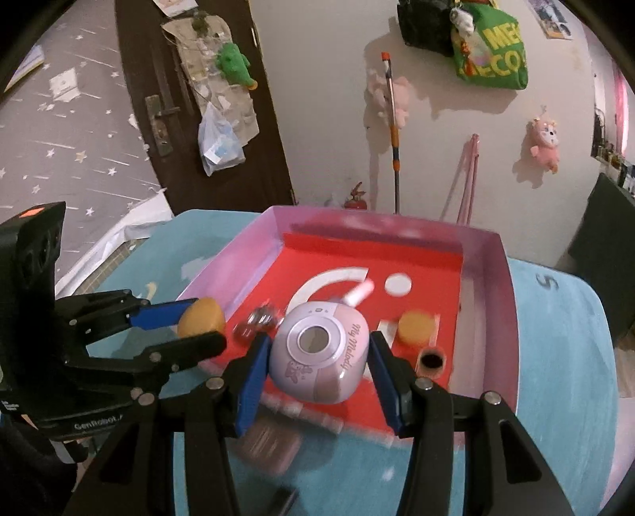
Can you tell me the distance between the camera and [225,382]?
2.98 inches

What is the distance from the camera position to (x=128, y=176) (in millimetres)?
551

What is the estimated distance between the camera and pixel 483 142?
0.801m

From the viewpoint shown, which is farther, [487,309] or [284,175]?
[284,175]

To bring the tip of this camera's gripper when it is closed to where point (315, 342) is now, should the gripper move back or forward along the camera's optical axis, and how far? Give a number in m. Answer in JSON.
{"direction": "back", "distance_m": 0.025}

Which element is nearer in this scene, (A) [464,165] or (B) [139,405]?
(B) [139,405]

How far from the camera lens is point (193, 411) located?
5.9 centimetres

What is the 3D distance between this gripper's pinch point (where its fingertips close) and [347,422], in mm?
103

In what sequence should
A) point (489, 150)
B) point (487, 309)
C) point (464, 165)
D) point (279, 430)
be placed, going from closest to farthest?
point (279, 430) → point (487, 309) → point (489, 150) → point (464, 165)

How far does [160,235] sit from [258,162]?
81.0 centimetres

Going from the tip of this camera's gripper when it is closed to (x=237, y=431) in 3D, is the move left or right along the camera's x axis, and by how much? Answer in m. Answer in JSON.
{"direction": "left", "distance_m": 0.027}

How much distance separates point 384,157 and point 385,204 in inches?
11.11

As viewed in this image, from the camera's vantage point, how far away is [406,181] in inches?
45.05

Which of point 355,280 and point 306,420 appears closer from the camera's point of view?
point 306,420

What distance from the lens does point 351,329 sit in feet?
0.351

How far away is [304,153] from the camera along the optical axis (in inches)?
50.92

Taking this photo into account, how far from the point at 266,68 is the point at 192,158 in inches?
28.30

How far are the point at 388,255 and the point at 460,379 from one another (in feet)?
0.573

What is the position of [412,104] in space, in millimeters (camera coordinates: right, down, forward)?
(432, -778, 845)

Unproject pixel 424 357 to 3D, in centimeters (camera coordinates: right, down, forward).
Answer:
(8.8, 6.8, 18.1)

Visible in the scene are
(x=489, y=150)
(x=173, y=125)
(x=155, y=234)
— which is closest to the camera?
(x=155, y=234)

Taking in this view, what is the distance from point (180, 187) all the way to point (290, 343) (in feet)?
3.131

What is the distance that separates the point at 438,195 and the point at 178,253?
1.189 meters

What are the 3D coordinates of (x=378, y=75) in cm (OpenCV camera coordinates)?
(27.5, -90.8, 80.0)

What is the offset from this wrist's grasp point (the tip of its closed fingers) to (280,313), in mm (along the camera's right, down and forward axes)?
(-45, 9, 153)

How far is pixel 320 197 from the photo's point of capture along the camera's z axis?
4.835ft

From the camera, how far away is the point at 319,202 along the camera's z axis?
1502 mm
